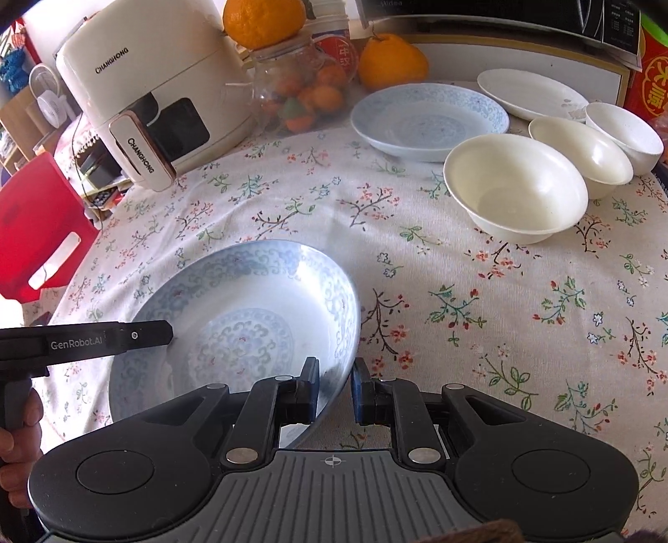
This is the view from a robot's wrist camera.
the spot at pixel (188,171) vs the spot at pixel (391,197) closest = the spot at pixel (391,197)
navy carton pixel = not in frame
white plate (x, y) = (530,94)
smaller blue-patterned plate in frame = yes
